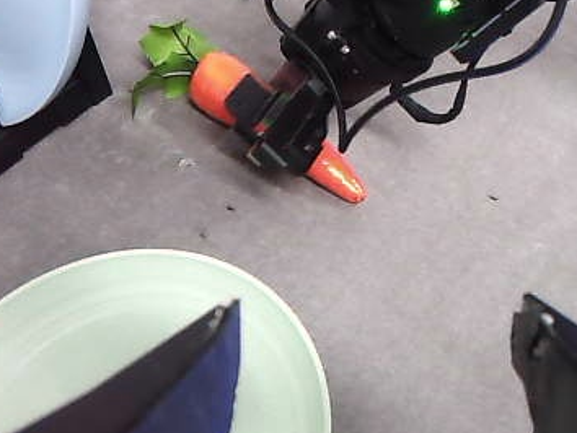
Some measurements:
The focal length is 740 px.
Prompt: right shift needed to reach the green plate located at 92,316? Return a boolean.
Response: False

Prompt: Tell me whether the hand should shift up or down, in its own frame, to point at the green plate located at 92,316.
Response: The gripper should go down.

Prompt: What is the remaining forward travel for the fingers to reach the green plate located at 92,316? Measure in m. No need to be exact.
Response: Looks like 0.23 meters.

